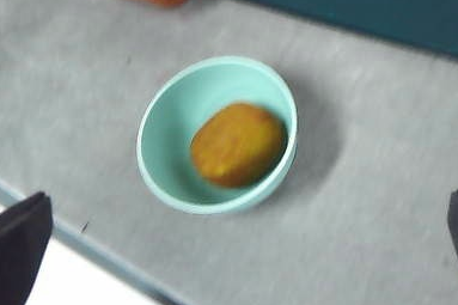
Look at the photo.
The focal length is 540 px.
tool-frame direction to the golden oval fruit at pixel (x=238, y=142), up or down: down
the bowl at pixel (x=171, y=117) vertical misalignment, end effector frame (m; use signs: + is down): 0.117
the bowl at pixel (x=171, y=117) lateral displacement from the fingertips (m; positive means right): -0.064
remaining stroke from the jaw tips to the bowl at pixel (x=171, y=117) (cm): 29.4
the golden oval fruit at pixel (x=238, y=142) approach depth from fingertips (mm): 247
